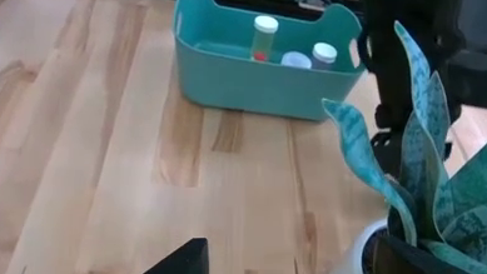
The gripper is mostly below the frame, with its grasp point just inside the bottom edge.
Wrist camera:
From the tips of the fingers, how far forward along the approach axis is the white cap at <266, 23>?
15.8in.
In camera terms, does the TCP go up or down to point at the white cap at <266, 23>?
Up.
